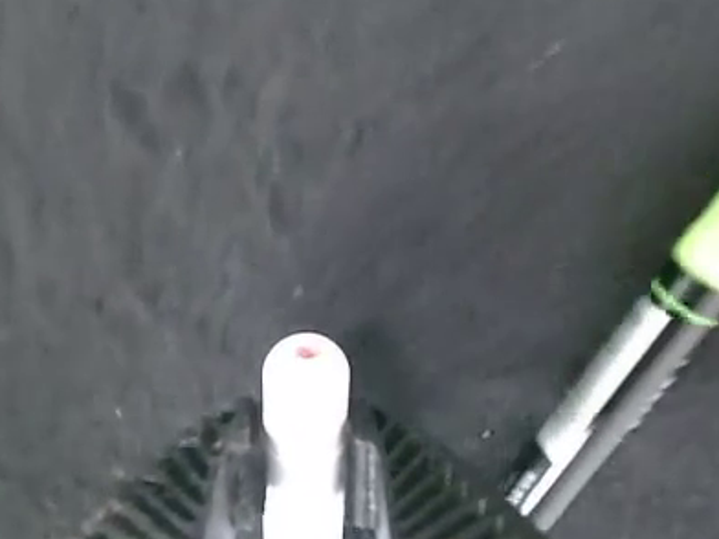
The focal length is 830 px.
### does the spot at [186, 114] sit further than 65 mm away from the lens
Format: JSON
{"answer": true}

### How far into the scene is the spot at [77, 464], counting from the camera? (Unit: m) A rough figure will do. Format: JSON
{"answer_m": 0.14}

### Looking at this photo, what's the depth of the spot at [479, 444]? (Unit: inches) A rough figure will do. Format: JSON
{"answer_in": 5}

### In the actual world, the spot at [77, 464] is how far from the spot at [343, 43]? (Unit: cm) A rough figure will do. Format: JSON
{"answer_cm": 9}

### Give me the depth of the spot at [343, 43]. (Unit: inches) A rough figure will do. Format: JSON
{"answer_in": 4}

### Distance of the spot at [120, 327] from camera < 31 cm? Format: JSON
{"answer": true}

